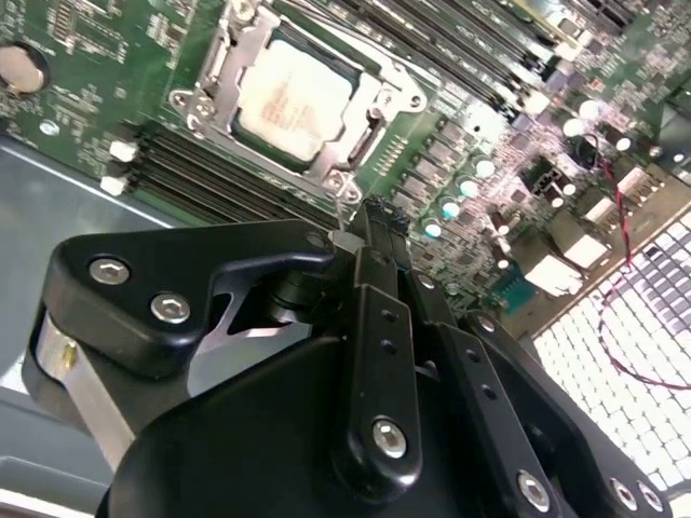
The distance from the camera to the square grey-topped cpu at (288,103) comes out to 189 mm.
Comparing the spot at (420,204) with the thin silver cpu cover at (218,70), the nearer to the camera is the thin silver cpu cover at (218,70).
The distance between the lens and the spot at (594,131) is 197 mm.
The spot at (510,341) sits 115 mm from the camera.
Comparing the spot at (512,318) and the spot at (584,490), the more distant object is the spot at (512,318).
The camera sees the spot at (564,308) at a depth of 214 mm.
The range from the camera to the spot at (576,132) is 190 mm.
